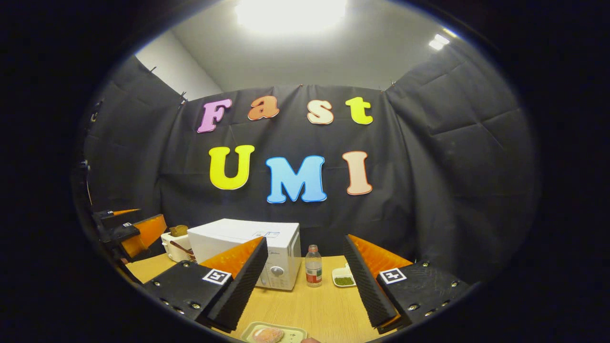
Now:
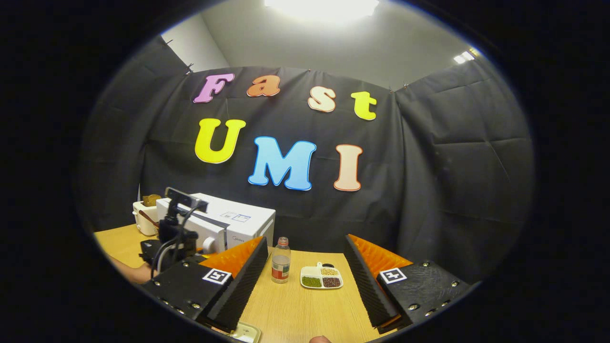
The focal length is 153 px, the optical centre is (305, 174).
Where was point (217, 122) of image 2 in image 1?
[226, 149]
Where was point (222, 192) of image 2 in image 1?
[245, 215]
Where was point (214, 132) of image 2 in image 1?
[226, 159]
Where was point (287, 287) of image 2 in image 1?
[322, 289]
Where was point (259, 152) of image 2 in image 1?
[272, 173]
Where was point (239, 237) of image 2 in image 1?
[273, 250]
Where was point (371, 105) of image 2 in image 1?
[365, 109]
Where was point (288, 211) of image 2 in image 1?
[309, 222]
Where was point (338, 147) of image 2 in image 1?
[344, 156]
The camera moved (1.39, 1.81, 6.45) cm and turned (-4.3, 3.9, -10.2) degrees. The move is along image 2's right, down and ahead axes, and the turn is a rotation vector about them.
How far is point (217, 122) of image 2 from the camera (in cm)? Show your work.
Same point in image 1: (226, 149)
Lens distortion: too large to triangulate
Depth ≈ 80.7 cm
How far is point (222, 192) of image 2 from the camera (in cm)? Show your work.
Same point in image 1: (245, 215)
Lens distortion: too large to triangulate
Depth ≈ 78.5 cm
